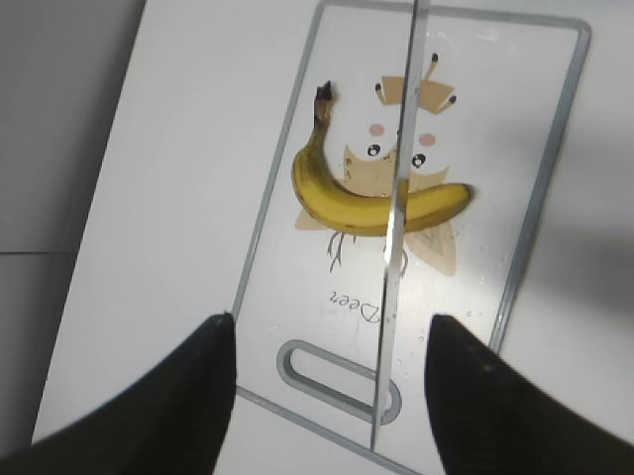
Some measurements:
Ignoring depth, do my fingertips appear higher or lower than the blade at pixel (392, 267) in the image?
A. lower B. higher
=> A
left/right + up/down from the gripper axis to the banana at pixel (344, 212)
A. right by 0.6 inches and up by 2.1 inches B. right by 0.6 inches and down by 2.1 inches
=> B
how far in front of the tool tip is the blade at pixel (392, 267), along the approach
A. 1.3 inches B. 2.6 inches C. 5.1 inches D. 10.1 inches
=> D
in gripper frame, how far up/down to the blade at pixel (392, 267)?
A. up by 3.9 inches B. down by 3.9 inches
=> B
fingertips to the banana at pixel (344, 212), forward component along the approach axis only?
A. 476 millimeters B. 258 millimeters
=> B
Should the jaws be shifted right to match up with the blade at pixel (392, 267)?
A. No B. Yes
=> B
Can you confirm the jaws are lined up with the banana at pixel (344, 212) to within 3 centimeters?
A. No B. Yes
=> A
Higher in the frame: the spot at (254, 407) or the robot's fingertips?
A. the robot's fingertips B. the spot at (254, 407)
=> A
